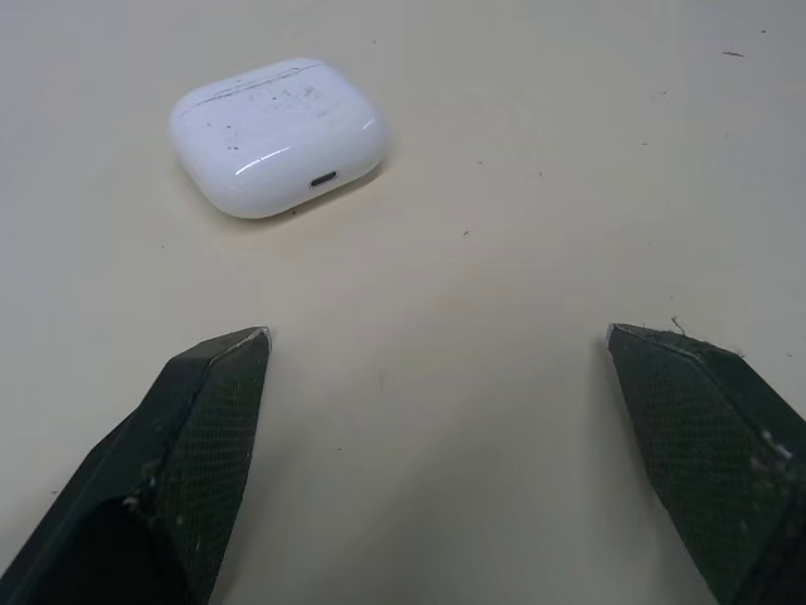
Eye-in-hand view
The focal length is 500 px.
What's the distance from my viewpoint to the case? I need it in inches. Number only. 4.7
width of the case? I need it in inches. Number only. 2.0
